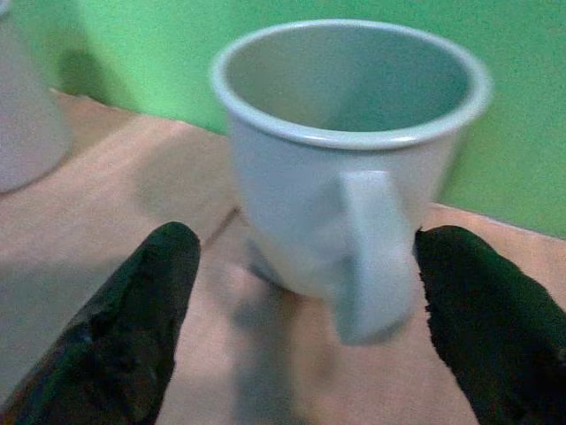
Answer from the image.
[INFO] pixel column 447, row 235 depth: 9 centimetres.
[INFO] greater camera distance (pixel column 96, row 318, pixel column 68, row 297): Pixel column 68, row 297.
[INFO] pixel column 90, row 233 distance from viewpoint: 19 centimetres.
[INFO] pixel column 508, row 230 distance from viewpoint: 19 centimetres.
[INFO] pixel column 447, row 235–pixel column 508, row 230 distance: 13 centimetres.
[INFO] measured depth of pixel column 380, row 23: 15 centimetres.
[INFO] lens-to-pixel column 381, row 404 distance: 13 centimetres.
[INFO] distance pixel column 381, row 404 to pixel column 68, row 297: 14 centimetres.
